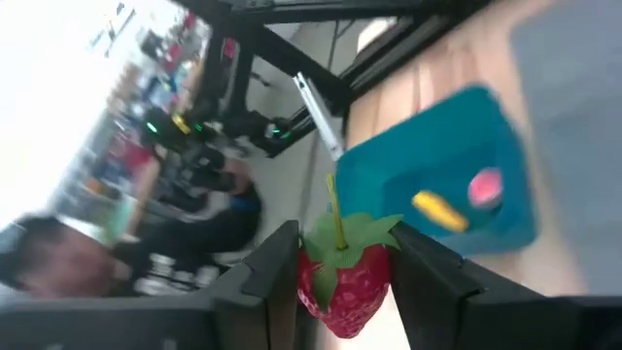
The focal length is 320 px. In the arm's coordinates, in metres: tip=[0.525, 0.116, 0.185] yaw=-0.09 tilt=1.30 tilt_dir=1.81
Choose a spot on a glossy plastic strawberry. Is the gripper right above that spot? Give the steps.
Glossy plastic strawberry: pixel (342, 277)
Spot straight below the gripper: (341, 230)
Error right in the picture: about 0.005 m
Error up in the picture: about -0.021 m
Picture right, in the arm's axes = (cos(yaw), sin(yaw)) = (cos(-0.09), sin(-0.09)) = (0.996, -0.090)
Picture up, in the arm's axes = (-sin(yaw), cos(yaw)) = (0.090, 0.996)
Move = error right * picture right + error up * picture up = 0.005 * (0.996, -0.090) + (-0.021) * (0.090, 0.996) = (0.003, -0.021) m
New position = tip + move = (0.525, 0.116) + (0.003, -0.021) = (0.528, 0.095) m
Distance to move = sqrt(0.003^2 + (-0.021)^2) = 0.021 m
Lined up (within 0.02 m)? 0.021 >= 0.02, so no
